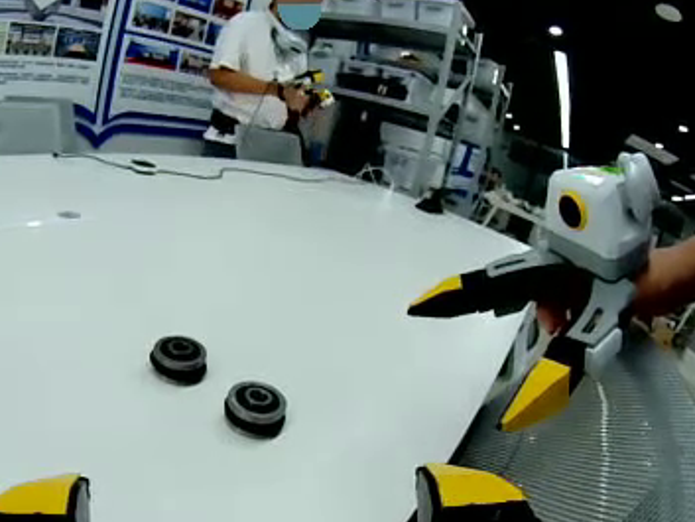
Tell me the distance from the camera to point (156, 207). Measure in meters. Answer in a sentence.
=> The estimated depth of point (156, 207) from the camera is 0.69 m.
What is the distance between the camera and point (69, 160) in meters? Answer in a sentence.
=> Measured from the camera, point (69, 160) is 0.91 m away.
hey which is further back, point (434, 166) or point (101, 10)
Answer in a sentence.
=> Of point (434, 166) and point (101, 10), the one farther from the camera is point (434, 166).
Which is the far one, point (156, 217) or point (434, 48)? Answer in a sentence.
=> For point (156, 217) versus point (434, 48), the deeper object is point (434, 48).
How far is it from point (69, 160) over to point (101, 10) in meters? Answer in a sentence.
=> The vector from point (69, 160) to point (101, 10) has a length of 1.52 m.
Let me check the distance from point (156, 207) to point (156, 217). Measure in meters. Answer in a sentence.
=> A string stretched from point (156, 207) to point (156, 217) would measure 0.06 m.
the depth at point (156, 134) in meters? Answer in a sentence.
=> The depth at point (156, 134) is 2.45 m.
